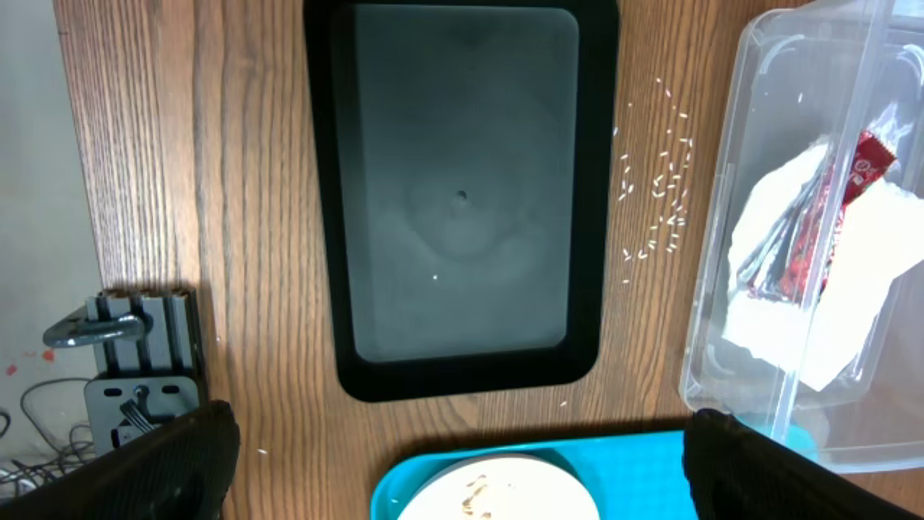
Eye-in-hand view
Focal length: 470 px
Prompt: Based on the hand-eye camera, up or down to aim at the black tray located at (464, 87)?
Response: up

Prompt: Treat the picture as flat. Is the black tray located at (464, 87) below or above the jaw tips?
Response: above

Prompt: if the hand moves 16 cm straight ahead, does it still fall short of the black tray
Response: yes

